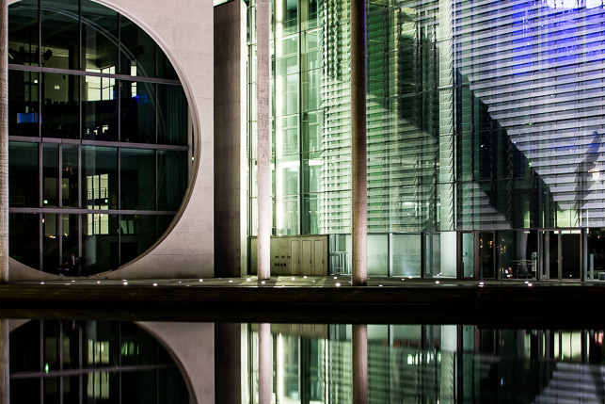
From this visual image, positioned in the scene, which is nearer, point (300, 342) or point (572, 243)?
point (300, 342)

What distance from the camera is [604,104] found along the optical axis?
24.8m

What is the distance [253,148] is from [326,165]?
3873 millimetres

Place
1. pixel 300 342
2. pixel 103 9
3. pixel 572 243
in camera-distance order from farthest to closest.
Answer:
pixel 103 9 → pixel 572 243 → pixel 300 342

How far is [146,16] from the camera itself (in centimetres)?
3141

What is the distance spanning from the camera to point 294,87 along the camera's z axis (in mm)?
33688

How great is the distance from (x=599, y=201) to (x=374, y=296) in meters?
7.48

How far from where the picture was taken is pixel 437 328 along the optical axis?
1739 cm

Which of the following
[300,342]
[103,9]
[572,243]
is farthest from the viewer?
[103,9]

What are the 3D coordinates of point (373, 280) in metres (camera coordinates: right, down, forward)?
(2.01, 2.23, 28.82)

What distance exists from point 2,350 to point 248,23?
77.9 feet

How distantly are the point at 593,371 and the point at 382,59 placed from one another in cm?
2060

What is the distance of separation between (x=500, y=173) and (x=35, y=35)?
14010 mm

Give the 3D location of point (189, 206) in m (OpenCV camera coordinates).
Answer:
(-3.52, 0.15, 31.62)

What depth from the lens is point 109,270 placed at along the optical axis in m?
30.6

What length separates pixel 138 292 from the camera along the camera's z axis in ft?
73.1

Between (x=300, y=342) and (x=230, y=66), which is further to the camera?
(x=230, y=66)

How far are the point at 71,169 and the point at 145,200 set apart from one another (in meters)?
2.50

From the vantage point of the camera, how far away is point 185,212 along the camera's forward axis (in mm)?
31554

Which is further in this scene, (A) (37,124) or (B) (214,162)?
(B) (214,162)

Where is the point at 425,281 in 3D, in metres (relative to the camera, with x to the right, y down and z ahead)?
(3.33, 2.13, 27.30)

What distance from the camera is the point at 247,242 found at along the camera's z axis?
34.9m

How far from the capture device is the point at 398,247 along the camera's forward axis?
98.9 feet
